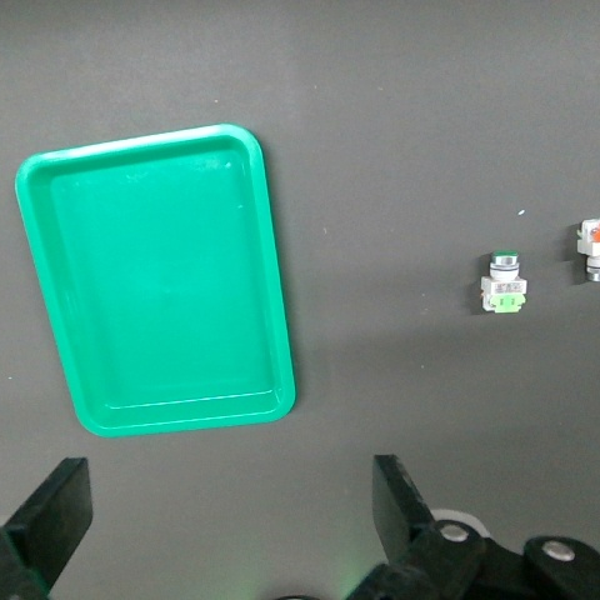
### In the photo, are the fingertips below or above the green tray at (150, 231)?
below

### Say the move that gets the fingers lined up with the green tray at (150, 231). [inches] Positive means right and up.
-4.6, +4.4

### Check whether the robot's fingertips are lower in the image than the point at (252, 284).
yep

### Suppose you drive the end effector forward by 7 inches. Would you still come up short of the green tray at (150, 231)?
yep

